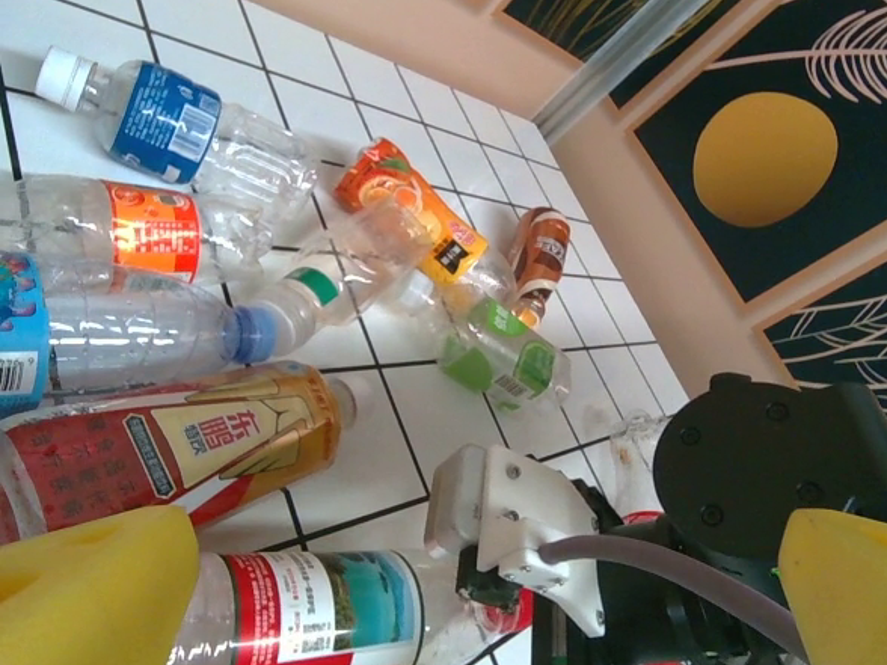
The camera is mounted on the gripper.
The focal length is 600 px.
Query: how much the gripper must go left-right, up-down and front-back for touching the white ribbed cap at x=65, y=71?
Result: The fingertips need to go 234 mm to the left, 50 mm up and 286 mm forward.
